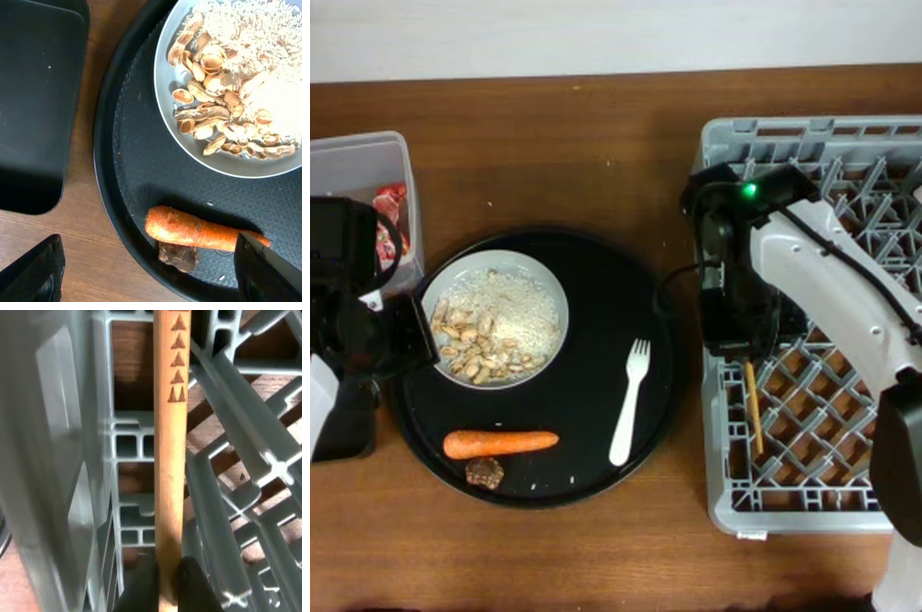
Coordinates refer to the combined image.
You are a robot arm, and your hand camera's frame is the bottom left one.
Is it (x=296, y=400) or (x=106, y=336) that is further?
(x=296, y=400)

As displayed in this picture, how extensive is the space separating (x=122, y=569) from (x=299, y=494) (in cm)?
13.3

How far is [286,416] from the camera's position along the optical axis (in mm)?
161

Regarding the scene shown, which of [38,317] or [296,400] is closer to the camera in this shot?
[38,317]

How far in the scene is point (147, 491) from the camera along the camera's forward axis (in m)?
0.183

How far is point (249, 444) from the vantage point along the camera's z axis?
2.98 inches

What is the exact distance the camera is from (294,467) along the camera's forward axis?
0.154 metres

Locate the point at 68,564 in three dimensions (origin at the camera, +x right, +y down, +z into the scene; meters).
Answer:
(-0.022, 0.028, 0.082)

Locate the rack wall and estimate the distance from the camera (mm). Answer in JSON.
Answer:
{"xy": [9, 463], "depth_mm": 53}

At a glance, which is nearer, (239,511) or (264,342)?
(264,342)

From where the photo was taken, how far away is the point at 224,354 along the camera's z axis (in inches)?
4.83

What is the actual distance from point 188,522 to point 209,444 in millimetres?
59

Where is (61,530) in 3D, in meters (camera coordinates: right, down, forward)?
(-0.022, 0.017, 0.075)

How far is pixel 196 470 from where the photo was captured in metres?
0.151

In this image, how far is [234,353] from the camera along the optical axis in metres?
0.135

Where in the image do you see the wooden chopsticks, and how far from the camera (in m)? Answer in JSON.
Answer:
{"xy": [170, 435], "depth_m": 0.077}

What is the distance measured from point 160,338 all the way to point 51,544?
54 mm

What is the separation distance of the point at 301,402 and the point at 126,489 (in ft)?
0.364

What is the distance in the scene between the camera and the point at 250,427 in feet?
0.252
